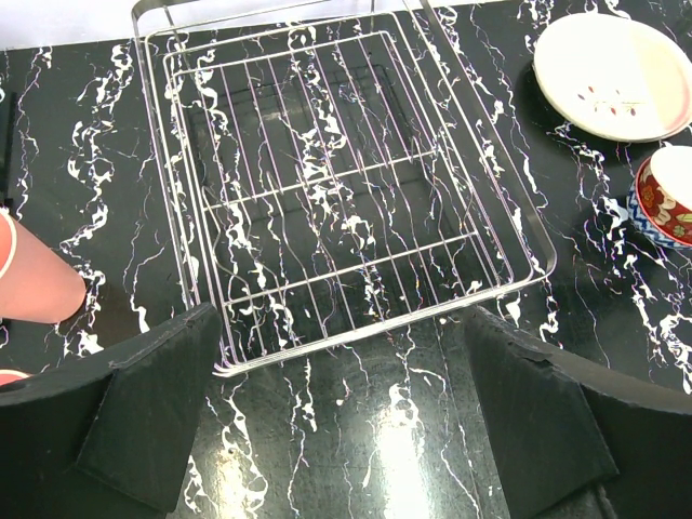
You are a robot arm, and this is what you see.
Along the camera's viewing axis, the spot at pixel (229, 40) is 563 mm out.
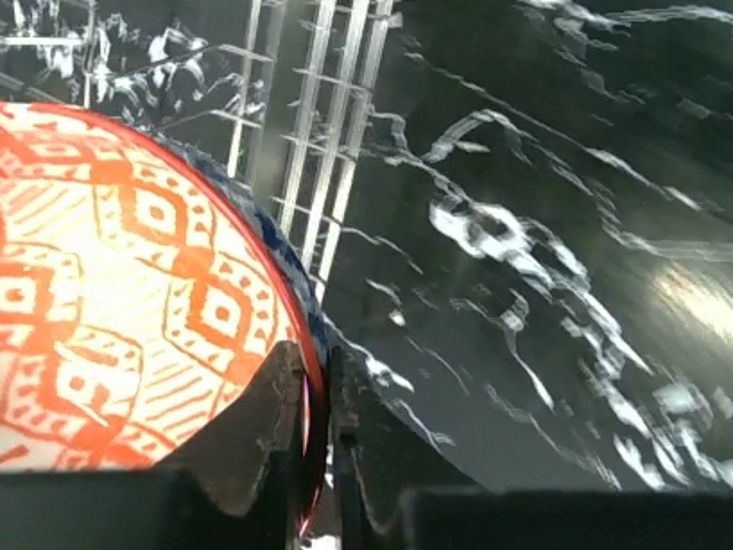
Along the camera's viewing axis, the spot at pixel (565, 117) is 275 mm out.
